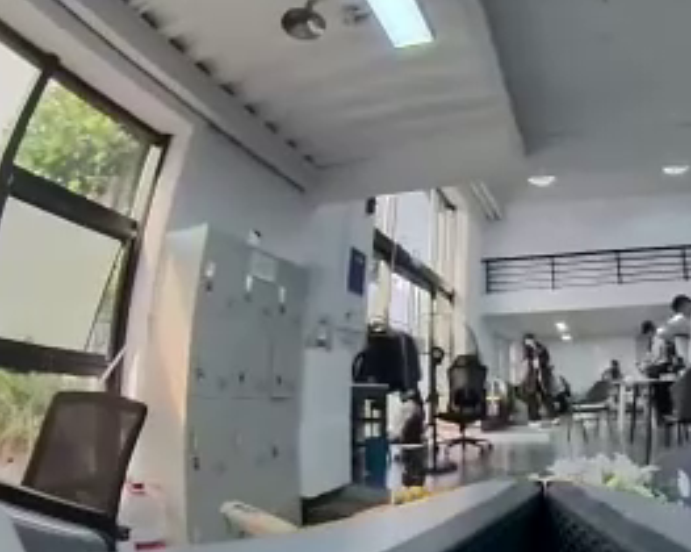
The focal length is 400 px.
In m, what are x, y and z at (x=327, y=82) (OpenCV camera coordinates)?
(-0.189, -1.259, 2.665)

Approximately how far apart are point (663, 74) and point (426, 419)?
13.966 feet

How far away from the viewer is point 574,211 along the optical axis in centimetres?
473.7

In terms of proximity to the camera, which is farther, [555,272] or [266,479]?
[555,272]

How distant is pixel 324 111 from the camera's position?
298.6 cm

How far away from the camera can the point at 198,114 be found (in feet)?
9.751

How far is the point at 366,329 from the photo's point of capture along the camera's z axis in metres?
4.566

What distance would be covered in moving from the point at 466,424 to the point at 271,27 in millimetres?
4203

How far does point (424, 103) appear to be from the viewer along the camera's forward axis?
2688 millimetres

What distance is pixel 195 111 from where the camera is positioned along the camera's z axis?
9.625ft

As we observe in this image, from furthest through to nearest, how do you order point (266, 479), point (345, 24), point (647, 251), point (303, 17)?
point (647, 251) → point (266, 479) → point (345, 24) → point (303, 17)

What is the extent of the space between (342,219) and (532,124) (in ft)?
7.514

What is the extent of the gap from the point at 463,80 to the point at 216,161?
73.36 inches

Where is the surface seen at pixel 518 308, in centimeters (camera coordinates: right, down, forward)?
(221.9, 43.7, 490.4)

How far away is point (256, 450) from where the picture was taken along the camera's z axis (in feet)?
8.080

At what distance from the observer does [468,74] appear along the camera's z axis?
2.311 meters

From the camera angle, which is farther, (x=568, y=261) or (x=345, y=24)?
(x=568, y=261)

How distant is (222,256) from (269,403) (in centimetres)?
92.1

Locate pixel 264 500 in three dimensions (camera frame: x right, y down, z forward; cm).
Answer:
(-58.1, 132.8, 242.2)

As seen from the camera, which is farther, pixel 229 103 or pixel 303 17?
pixel 229 103

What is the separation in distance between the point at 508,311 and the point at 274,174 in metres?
3.348

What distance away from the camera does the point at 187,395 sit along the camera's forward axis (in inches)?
85.50

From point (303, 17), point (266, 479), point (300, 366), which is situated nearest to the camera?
point (303, 17)
